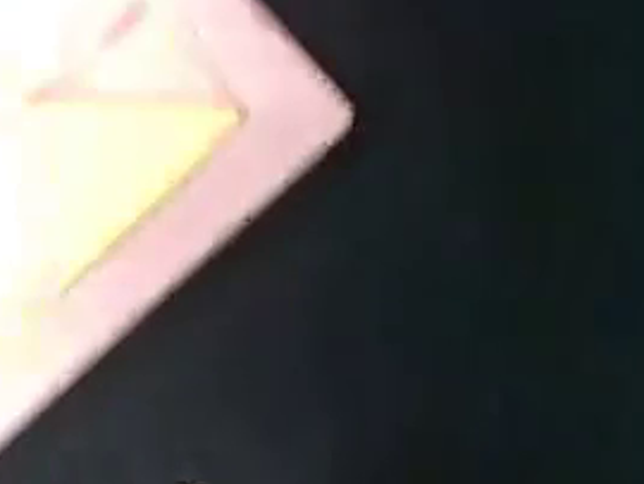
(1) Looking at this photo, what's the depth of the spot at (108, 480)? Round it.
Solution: About 0.16m
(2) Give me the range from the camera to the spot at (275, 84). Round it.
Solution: About 0.16m
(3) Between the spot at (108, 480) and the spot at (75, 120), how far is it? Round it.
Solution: About 0.05m
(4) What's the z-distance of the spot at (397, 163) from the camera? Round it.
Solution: About 0.16m
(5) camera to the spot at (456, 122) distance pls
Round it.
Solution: About 0.16m
